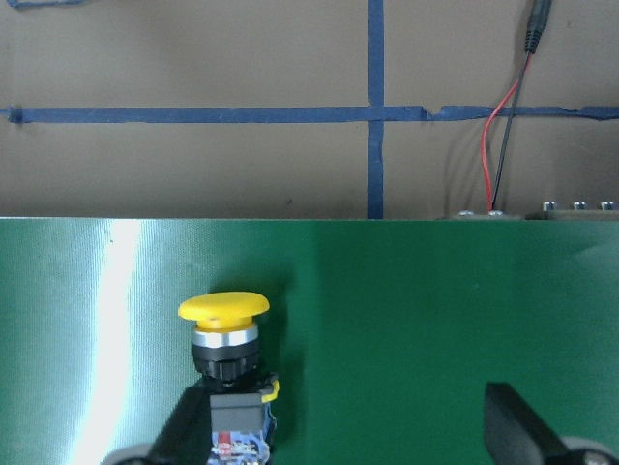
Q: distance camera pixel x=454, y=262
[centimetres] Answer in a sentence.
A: The estimated depth of pixel x=454, y=262 from the camera is 21.5 cm.
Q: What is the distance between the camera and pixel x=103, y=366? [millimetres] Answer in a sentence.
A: Pixel x=103, y=366 sits 217 mm from the camera.
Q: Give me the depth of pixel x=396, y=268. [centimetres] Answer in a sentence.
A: The estimated depth of pixel x=396, y=268 from the camera is 21.6 cm.
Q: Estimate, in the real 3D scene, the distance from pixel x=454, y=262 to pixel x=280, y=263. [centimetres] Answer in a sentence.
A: The estimated distance from pixel x=280, y=263 to pixel x=454, y=262 is 8.4 cm.
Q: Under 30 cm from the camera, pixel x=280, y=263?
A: Yep
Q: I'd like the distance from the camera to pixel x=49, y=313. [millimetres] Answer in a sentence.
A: In this image, the depth of pixel x=49, y=313 is roughly 219 mm.
